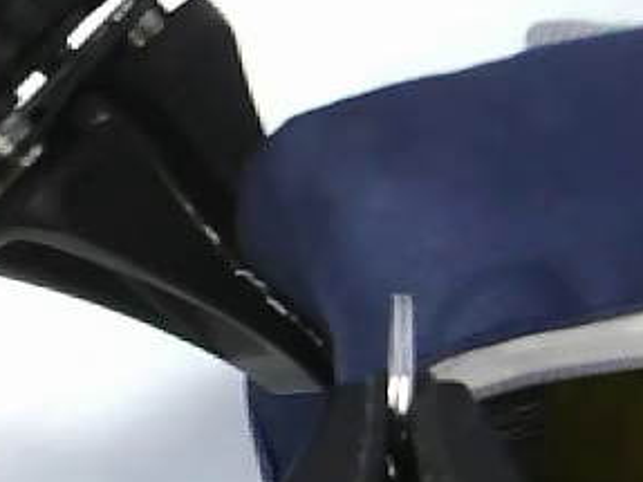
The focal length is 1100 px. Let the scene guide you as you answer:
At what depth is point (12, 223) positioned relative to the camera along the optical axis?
21.0 cm

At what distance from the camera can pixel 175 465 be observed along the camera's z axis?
1.316 feet

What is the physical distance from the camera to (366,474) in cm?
9.5

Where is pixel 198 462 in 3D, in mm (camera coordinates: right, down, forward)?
(-44, 79, 400)

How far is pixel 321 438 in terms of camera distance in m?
0.102

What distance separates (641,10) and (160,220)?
28.2 cm

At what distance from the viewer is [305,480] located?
94 millimetres

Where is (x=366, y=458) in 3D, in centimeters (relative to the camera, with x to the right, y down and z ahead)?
(0.4, 1.9, 9.7)

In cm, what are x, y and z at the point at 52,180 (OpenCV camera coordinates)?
(-5.1, -1.2, 21.3)

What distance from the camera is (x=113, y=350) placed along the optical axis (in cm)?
42.8

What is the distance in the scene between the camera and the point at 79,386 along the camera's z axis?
0.424m

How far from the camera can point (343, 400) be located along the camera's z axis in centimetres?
11.0

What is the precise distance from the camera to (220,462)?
39.7 cm

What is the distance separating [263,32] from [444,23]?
0.079m
